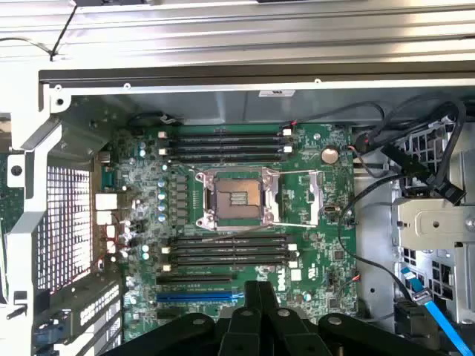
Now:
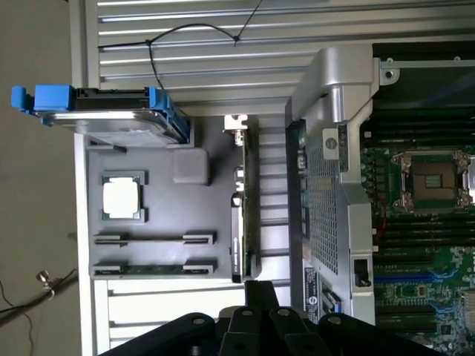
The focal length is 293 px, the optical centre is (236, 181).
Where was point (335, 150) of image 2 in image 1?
[21, 178]
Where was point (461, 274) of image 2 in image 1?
hidden
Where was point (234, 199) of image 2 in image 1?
out of view
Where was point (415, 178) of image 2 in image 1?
[219, 195]
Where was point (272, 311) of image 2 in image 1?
on the gripper
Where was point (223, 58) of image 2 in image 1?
hidden
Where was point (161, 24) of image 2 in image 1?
out of view
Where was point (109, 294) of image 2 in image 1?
out of view
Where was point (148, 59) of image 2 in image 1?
out of view
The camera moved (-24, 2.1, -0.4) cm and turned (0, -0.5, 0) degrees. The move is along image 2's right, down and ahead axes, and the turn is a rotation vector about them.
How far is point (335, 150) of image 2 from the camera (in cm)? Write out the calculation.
Match in image 1: (21, 178)
Lens distortion: small
Without the rotation = (21, 178) rotated by (0, 0.5, 0) degrees = (25, 178)
Disparity in x = 25 - 335 = -310 px
Pixels from centre = 25 - 236 = -211 px
Depth = (focal length * move right - pixels from centre * move ahead) / disparity = (293 * (-24) - (-211) * (-0.4)) / (-310) = (-7032 - 84.4) / (-310) = -7116.4 / (-310) = 23.0 cm
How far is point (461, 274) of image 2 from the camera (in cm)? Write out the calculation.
Match in image 1: hidden, so can't triangulate
Depth by eye: about 35.8 cm
